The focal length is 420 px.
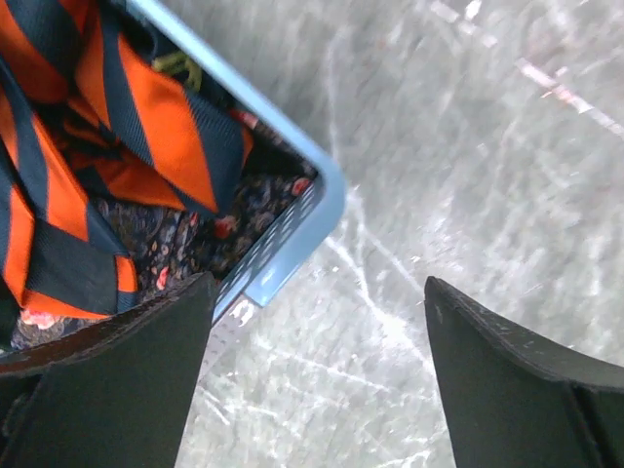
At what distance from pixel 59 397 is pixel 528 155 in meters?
0.25

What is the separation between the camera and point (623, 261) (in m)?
0.25

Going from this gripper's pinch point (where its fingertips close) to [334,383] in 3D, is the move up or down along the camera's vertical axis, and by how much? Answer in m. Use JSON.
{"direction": "down", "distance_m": 0.083}

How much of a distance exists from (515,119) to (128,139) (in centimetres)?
20.4

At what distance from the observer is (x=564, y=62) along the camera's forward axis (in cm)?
22.6

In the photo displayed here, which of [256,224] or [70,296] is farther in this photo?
[256,224]

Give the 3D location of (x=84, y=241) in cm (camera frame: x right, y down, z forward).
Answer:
(-9.8, 0.3, 18.7)

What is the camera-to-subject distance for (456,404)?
0.11 meters

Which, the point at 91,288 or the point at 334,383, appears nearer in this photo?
the point at 91,288

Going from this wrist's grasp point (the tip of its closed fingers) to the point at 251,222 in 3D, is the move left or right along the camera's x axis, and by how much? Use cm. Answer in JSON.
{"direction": "left", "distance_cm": 3.5}

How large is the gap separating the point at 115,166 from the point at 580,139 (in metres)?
0.25

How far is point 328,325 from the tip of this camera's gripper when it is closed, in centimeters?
12.9

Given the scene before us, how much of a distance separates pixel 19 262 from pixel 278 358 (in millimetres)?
155

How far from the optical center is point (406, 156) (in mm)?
243

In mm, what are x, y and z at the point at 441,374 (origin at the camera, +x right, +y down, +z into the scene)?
(40, 43, 127)

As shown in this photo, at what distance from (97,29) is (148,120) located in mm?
45

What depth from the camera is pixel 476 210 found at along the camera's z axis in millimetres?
249

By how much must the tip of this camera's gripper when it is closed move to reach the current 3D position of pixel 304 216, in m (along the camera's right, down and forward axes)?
(-0.005, -0.025, 0.023)

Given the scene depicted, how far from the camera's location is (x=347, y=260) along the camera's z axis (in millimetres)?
260

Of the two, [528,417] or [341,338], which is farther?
[341,338]

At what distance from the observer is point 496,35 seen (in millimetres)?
224

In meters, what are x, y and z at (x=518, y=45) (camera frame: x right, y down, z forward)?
(0.114, -0.104, 0.225)

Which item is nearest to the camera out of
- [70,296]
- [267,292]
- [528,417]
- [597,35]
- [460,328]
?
[528,417]

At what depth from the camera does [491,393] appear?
0.281 feet

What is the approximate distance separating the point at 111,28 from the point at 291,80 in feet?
0.30

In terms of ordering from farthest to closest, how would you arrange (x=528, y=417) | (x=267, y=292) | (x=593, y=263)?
(x=593, y=263) > (x=267, y=292) > (x=528, y=417)

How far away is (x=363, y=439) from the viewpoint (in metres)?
0.29
